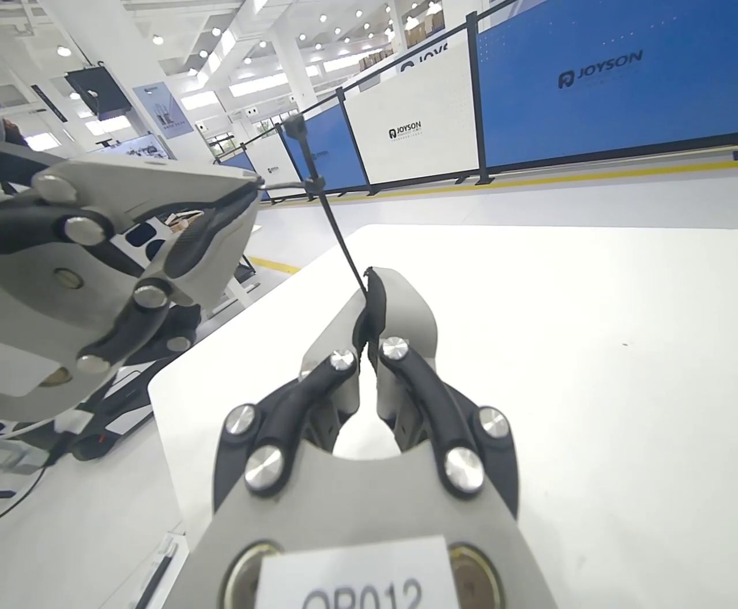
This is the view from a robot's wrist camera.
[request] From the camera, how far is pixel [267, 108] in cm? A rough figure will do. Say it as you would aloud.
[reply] five hundred twenty-three centimetres
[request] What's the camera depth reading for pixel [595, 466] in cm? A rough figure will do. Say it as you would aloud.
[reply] eighteen centimetres
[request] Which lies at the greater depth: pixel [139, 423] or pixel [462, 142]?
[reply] pixel [462, 142]
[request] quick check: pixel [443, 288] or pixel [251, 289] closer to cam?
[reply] pixel [443, 288]
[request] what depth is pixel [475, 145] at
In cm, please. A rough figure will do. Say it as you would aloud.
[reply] two hundred twenty centimetres
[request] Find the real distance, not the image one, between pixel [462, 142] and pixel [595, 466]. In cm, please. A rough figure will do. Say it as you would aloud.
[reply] two hundred fifty-seven centimetres
